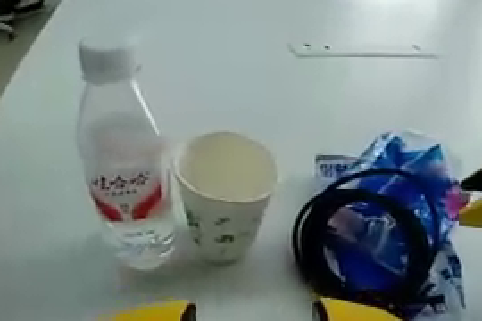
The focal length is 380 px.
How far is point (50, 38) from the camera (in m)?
0.60
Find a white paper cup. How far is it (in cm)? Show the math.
Pixel: (227, 173)
Edges: (218, 133), (243, 253)
Apparent span = √((243 − 218)² + (253 − 133)²) = 123 px
True span ≈ 9.2 cm
Distance = focal length × true span / apparent span = 380 × 9.2 / 123 = 28.4 cm
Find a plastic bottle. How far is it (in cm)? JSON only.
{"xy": [120, 141], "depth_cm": 19.4}
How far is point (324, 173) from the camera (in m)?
0.35
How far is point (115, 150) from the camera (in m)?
0.20
